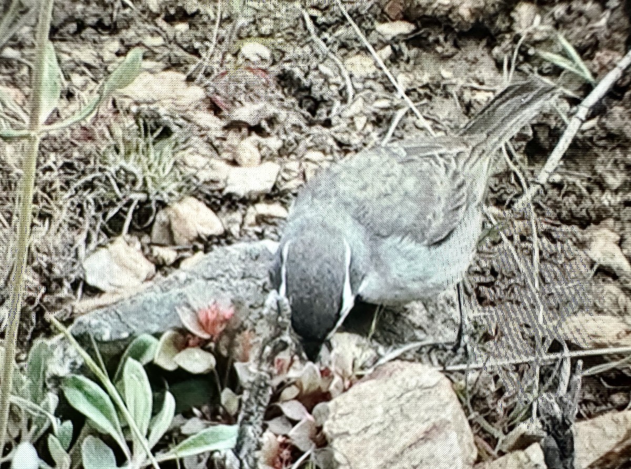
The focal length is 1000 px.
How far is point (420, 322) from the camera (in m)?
0.375
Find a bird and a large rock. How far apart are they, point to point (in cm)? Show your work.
Bird: pixel (394, 218), depth ≈ 39.8 cm
Large rock: pixel (188, 290), depth ≈ 37.9 cm
Offset in the image plane ≈ 8.4 cm
Depth offset = 39.8 - 37.9 = 1.9 cm
Total distance = √(offset in the image plane² + depth offset²) = √(8.4² + 1.9²) = 8.6 cm
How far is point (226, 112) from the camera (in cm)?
39.4
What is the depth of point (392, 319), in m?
0.376
